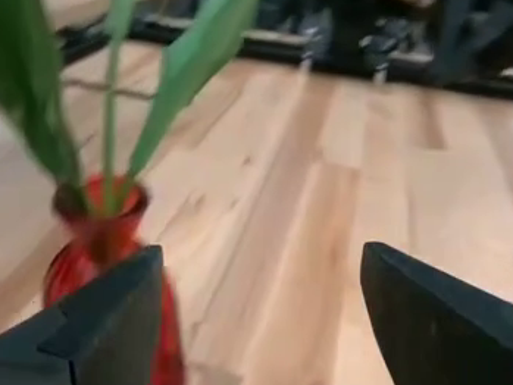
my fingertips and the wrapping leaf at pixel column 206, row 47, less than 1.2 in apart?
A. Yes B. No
B
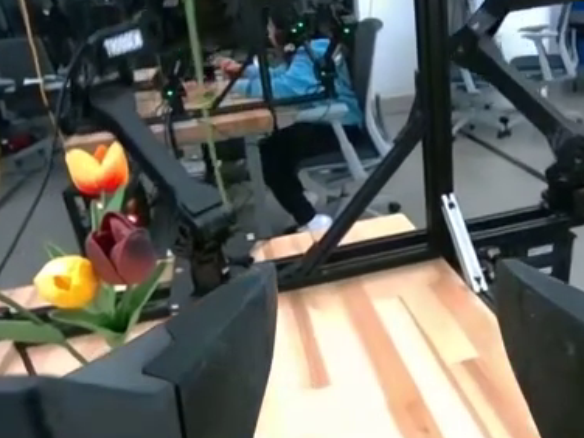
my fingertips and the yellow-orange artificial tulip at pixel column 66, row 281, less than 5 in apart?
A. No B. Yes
A
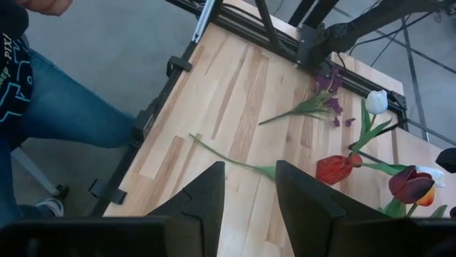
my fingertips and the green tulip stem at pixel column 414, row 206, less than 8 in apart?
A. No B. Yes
A
